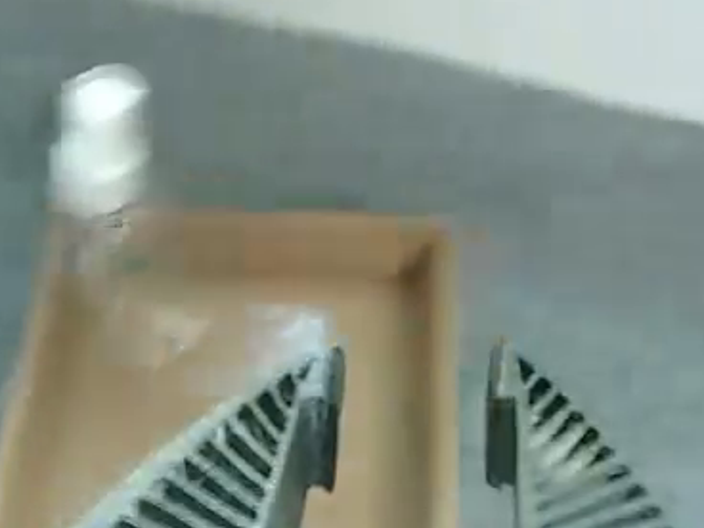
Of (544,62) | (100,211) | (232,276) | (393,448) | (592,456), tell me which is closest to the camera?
(592,456)

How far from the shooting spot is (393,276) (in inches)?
14.88

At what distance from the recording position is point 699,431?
1.145 feet

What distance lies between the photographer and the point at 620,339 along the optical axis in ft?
1.20

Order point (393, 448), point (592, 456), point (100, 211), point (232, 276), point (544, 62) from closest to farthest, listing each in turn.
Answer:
point (592, 456)
point (100, 211)
point (393, 448)
point (232, 276)
point (544, 62)

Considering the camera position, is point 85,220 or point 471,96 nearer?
point 85,220

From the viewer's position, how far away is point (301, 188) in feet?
1.31

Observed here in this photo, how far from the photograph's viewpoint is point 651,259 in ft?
1.26

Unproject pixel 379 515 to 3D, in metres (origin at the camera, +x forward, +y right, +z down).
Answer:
(0.336, 0.011, 0.096)

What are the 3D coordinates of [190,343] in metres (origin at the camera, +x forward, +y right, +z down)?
(0.366, -0.067, 0.033)

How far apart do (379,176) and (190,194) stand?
3.42 inches

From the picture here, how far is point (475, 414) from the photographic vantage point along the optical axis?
353 millimetres

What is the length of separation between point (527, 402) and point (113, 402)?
0.900 ft

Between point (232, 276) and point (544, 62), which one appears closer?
point (232, 276)

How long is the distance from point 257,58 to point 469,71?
107 millimetres

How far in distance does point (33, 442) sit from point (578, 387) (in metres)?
0.21

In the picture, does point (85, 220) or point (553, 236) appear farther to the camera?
point (553, 236)

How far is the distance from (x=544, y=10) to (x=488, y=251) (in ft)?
0.37

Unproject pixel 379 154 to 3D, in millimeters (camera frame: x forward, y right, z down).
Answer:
(409, 13, -52)

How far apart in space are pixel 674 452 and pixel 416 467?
105 millimetres

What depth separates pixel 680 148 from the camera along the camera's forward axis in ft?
1.35

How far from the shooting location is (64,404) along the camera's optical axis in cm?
34.4

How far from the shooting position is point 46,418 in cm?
33.0
